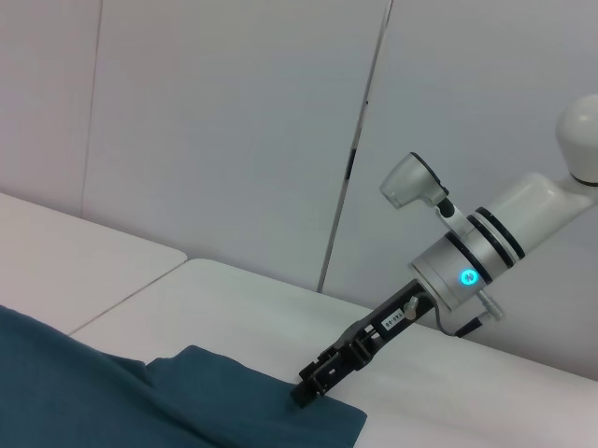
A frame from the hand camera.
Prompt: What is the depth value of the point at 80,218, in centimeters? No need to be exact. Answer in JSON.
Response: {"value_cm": 88}

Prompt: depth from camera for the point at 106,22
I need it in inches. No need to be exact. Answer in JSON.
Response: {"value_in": 31}

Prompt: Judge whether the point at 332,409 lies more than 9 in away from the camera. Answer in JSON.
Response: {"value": true}

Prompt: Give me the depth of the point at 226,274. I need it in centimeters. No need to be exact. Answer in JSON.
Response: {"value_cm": 78}

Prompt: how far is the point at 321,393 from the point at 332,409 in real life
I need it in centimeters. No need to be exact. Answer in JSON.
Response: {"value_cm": 3}

